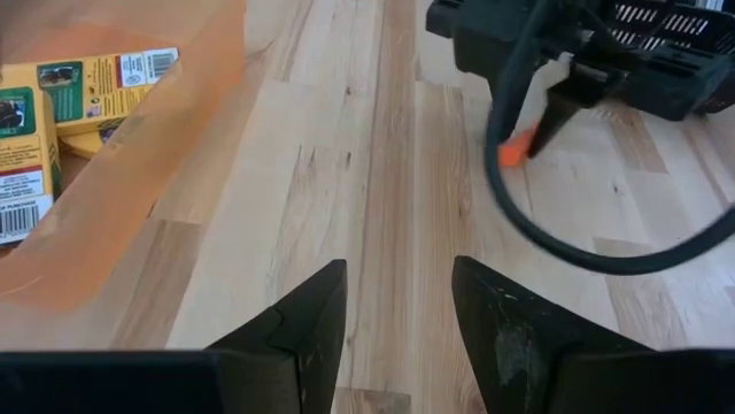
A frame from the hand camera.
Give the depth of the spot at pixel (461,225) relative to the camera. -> 259 mm.
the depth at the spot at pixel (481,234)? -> 257 mm.
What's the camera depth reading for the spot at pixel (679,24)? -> 385 mm.
